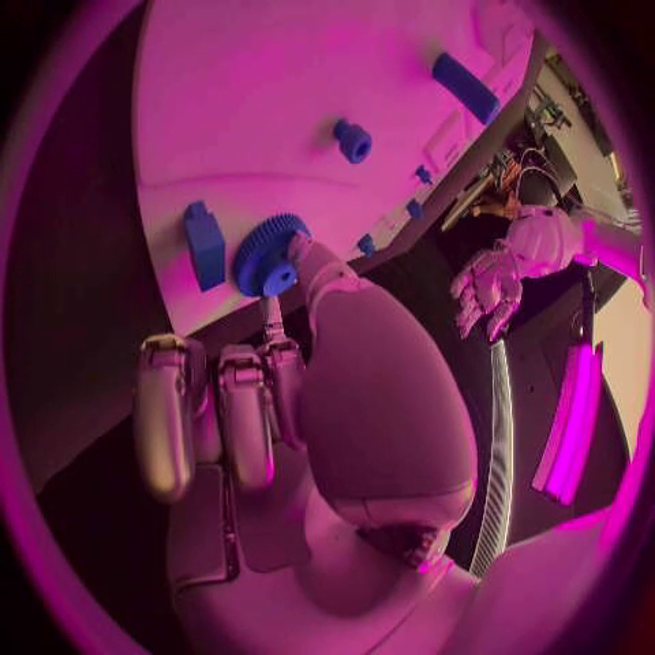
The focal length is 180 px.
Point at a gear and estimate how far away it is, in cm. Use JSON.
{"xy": [268, 254], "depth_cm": 11.0}
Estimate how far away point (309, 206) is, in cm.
12.0
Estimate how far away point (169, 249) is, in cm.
6.7
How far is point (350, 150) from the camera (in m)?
0.07
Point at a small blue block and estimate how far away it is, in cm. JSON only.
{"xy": [205, 244], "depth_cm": 5.7}
